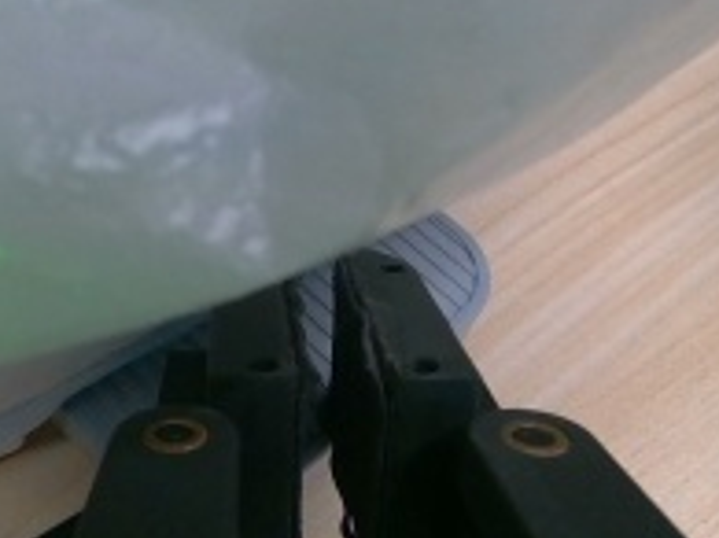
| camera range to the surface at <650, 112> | 20.9 centimetres. |
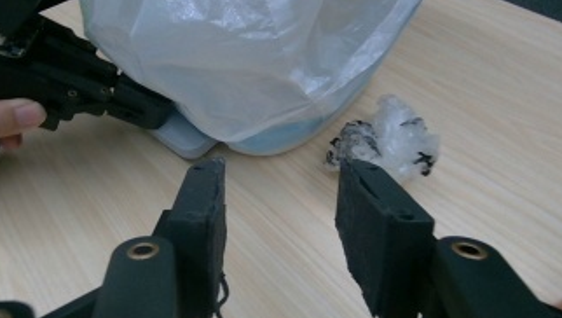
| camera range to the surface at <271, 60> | 18.1 centimetres. |
